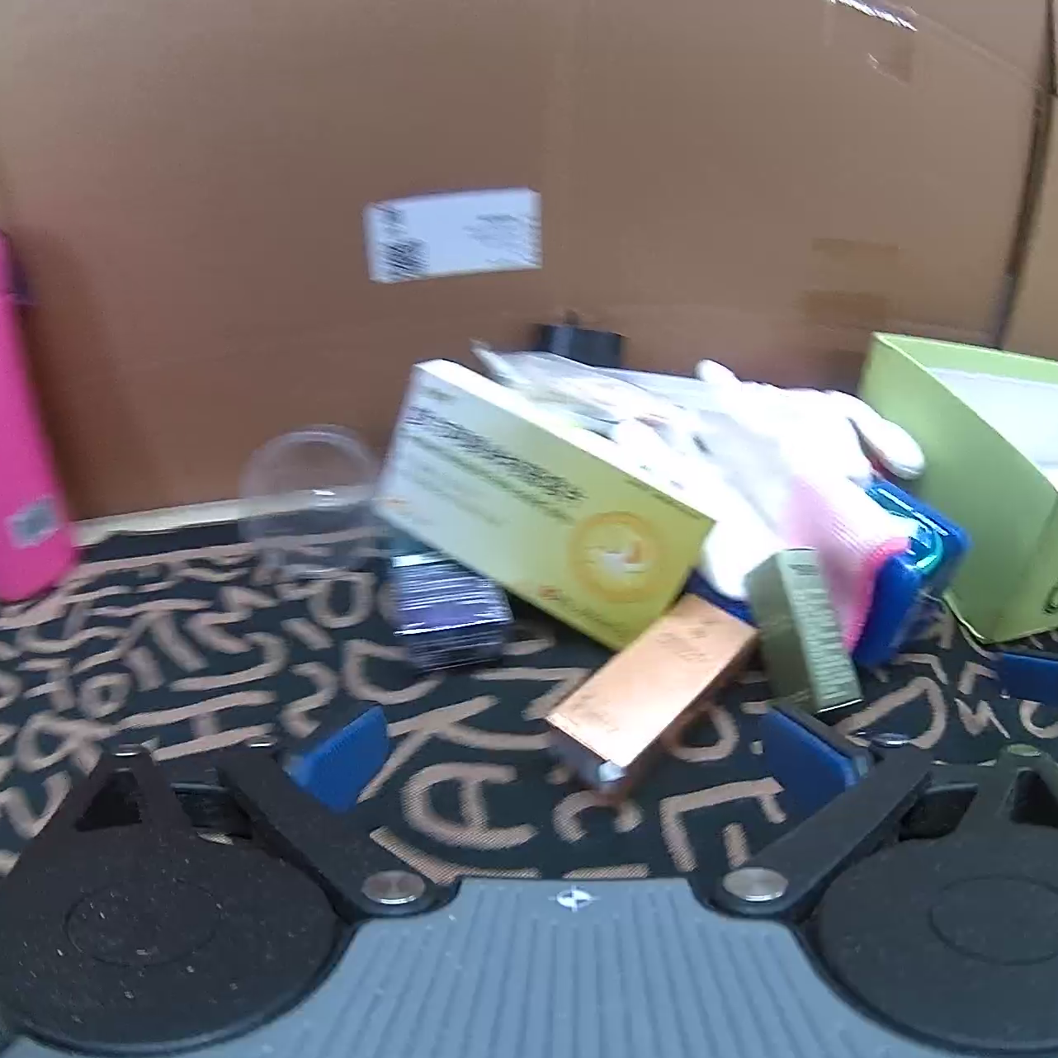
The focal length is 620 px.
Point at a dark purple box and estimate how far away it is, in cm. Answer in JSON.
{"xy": [450, 611], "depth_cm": 21.9}
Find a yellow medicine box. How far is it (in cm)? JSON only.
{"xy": [549, 512], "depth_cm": 21.6}
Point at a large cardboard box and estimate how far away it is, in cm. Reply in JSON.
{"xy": [582, 166], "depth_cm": 25.2}
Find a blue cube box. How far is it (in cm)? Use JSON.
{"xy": [912, 570], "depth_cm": 20.1}
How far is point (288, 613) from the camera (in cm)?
24.0
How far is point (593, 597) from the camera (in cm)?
22.3
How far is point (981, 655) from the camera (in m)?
0.237
